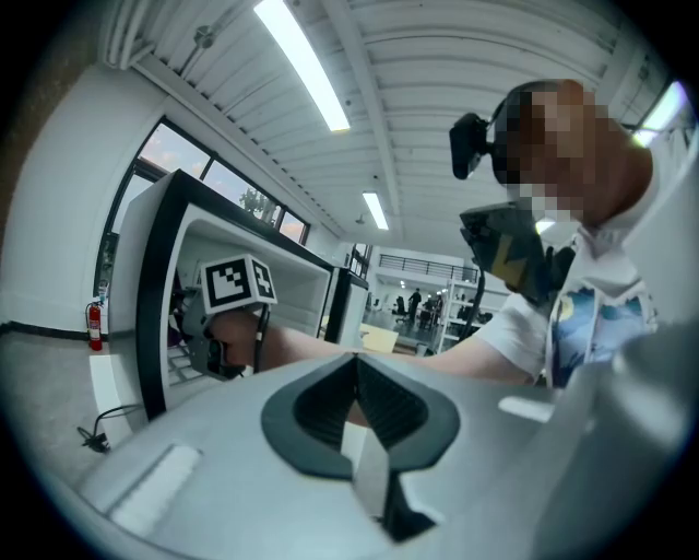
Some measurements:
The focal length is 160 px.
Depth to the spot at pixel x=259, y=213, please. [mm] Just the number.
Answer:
2590
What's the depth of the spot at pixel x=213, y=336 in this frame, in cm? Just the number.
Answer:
17.0
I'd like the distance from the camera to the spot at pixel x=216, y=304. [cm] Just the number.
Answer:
16.4
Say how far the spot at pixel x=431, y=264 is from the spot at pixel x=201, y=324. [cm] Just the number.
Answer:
478.2
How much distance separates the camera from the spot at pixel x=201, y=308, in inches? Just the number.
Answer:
6.3
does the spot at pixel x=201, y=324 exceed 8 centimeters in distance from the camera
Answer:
Yep
